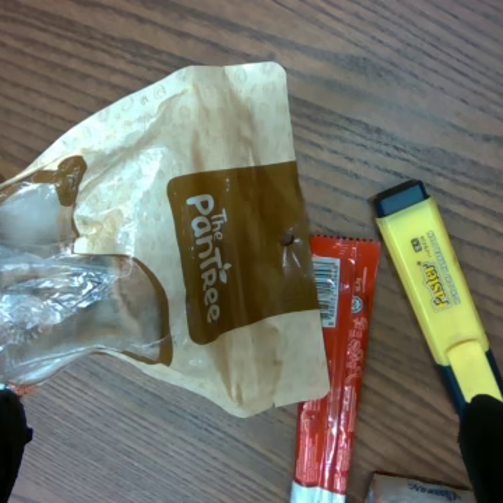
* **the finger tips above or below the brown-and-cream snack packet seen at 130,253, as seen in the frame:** below
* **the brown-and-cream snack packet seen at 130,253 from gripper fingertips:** 4.5 in
